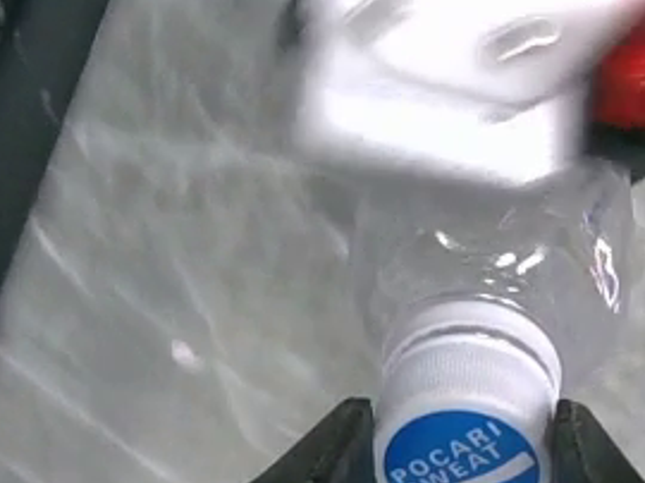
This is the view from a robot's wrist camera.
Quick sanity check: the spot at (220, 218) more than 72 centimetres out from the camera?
no

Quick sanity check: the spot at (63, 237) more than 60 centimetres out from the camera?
no

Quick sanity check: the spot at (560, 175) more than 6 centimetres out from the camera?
yes

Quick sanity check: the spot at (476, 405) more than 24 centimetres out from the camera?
no

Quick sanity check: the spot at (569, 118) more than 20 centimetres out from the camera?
no

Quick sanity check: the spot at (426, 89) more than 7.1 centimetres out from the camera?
yes

